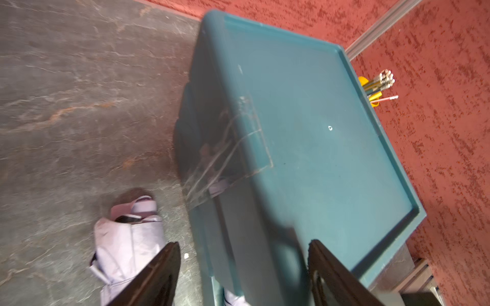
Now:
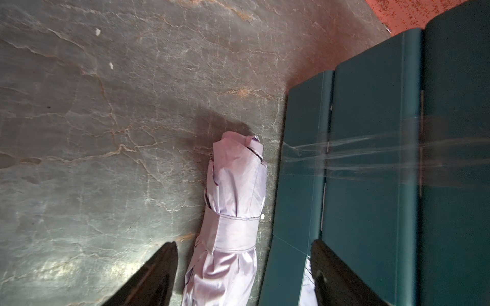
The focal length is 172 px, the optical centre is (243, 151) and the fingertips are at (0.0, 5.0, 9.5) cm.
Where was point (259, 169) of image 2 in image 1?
[134, 230]
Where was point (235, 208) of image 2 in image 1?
[121, 273]
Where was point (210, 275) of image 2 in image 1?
out of view
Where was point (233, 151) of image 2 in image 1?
[103, 229]
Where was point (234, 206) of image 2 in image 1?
[120, 272]
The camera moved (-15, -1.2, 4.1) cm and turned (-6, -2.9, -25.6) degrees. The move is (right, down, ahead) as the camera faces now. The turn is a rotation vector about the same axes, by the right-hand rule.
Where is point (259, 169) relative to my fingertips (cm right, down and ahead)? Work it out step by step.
Same point in image 1: (134, 230)
Lens distortion: small
Corrected for the turn = (134, 230) rotated by (6, 2.9, 25.6) degrees = (130, 159)
Shift in x = 130 - 259 = -129 px
Pixels from centre = 130 - 243 = -113 px
Depth = (focal length × move right - pixels from centre × move ahead) / shift = (172 × (-15) - (-113) × 4.1) / (-129) = (-2580 - (-463.3)) / (-129) = -2116.7 / (-129) = 16.4 cm
Right of the camera = (x - centre x) × depth / focal length = (259 - 243) × 16.4 / 172 = 1.5 cm
Down from the camera = (y - centre y) × depth / focal length = (169 - 151) × 16.4 / 172 = 1.7 cm
Offset = (right, down, depth) - fingertips = (1.5, 1.7, 16.4) - (0.0, 5.0, 9.5) = (1.5, -3.3, 6.9) cm
Between the fingers? no
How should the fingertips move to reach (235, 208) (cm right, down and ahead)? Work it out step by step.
Same point in image 1: (121, 273)
Lens distortion: small
Corrected for the turn = (121, 273) rotated by (6, 2.9, 25.6) degrees = (106, 189)
Shift in x = 106 - 235 = -129 px
Pixels from centre = 106 - 243 = -137 px
Depth = (focal length × move right - pixels from centre × move ahead) / shift = (172 × (-15) - (-137) × 4.1) / (-129) = (-2580 - (-561.7)) / (-129) = -2018.3 / (-129) = 15.6 cm
Right of the camera ≈ -0.7 cm
Down from the camera ≈ 4.8 cm
Offset = (right, down, depth) - fingertips = (-0.7, 4.8, 15.6) - (0.0, 5.0, 9.5) = (-0.7, -0.2, 6.1) cm
Between the fingers? no
